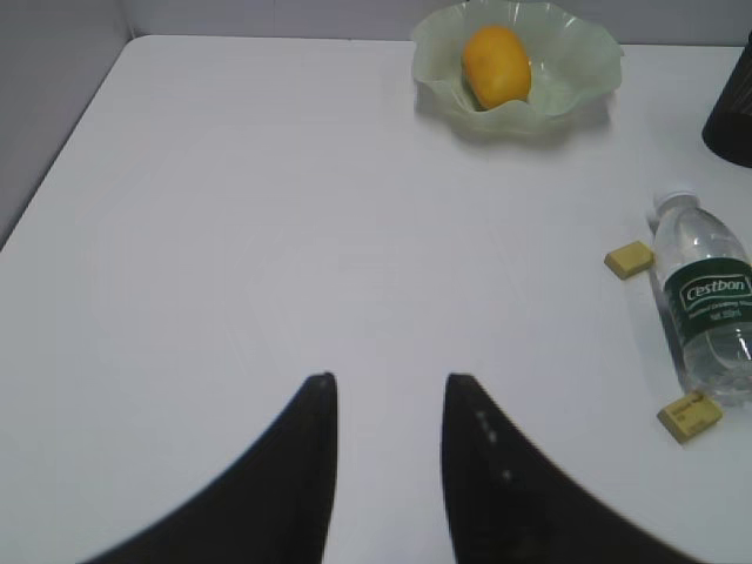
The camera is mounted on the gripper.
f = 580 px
If the robot pushed the yellow mango sideways toward the bottle at column 703, row 270, would it push to the right or left, as seen by the camera? Return JSON. Answer: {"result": "right"}
If this photo were flipped left-to-right, would the yellow mango be to the right or left of the bottle at column 703, row 270? Return JSON. Answer: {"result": "right"}
If the camera may only move in a straight line, which of the bottle at column 703, row 270 or the yellow mango is the shorter trip to bump? Return JSON. Answer: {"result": "the bottle"}
